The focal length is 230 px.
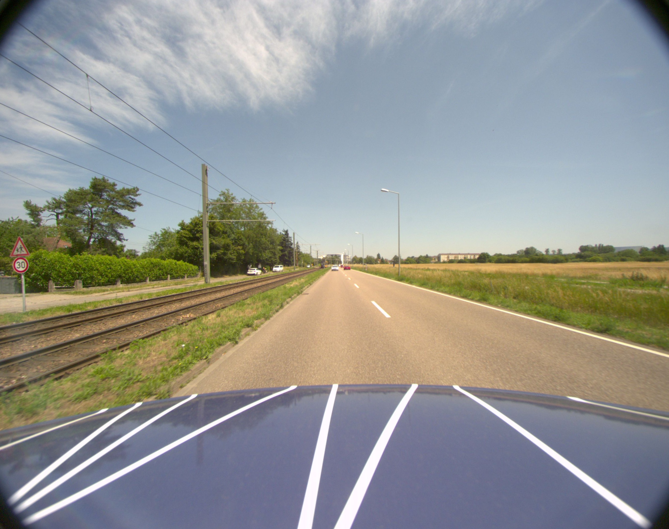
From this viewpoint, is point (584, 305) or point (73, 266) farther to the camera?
point (73, 266)

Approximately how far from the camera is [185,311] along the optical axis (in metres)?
9.87

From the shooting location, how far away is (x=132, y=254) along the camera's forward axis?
167 ft

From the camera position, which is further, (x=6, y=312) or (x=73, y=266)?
(x=73, y=266)

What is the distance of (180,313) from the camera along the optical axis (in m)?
9.58

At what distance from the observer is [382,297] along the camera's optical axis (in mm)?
11590

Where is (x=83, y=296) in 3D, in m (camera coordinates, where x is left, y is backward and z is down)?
(18.20, -16.93, 2.11)

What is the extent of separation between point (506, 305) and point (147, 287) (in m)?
27.6

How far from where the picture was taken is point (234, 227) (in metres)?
44.4

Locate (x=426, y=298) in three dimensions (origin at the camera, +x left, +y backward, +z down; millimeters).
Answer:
(-4173, -10817, 1441)

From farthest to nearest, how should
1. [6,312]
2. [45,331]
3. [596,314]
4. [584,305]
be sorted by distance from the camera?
1. [6,312]
2. [45,331]
3. [584,305]
4. [596,314]

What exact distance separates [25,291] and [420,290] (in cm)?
2773

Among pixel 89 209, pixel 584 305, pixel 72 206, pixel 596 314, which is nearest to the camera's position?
pixel 596 314

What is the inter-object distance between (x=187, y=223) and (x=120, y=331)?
32480mm

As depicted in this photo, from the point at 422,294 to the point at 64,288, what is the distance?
2536 cm

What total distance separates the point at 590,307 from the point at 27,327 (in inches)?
670

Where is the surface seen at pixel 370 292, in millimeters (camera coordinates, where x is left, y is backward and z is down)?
(-1974, -13513, 1461)

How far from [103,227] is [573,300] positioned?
52.9m

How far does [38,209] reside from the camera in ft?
116

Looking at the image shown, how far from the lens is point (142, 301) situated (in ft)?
42.2

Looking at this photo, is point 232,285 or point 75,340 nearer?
point 75,340

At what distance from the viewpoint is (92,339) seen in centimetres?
658

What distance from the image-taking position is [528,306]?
8.25 metres
